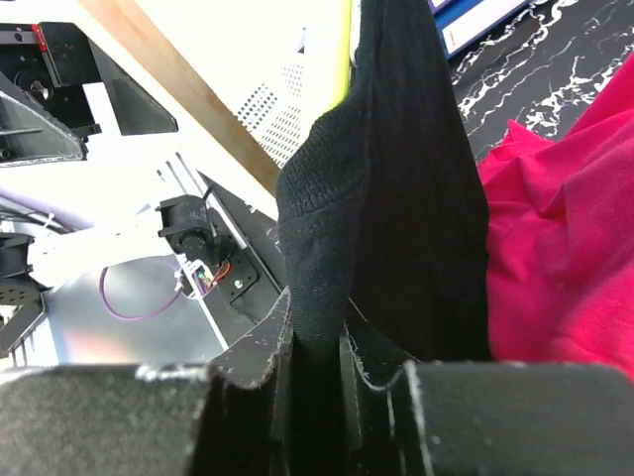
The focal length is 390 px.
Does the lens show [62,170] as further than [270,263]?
Yes

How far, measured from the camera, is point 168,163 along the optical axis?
876mm

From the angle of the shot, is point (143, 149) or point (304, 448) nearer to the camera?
point (304, 448)

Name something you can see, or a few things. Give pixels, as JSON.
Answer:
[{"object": "black t-shirt", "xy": [396, 198]}]

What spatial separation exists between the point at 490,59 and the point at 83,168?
800 mm

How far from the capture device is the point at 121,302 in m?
0.773

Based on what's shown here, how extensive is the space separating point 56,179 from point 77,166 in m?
0.049

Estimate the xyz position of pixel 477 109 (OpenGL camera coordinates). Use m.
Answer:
(0.252, 0.213, -0.618)

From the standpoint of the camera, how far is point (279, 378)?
6.9 cm

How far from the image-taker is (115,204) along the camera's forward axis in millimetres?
883

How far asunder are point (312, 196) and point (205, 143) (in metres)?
0.160

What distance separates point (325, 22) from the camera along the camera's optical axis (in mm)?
105

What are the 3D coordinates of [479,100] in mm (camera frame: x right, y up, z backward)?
(257, 229, -623)

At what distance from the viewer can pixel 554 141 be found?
55.0cm

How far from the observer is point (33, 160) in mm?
282

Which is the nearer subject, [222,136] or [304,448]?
[304,448]

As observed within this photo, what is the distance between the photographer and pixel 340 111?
0.103 metres

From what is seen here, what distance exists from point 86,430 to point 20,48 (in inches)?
15.35
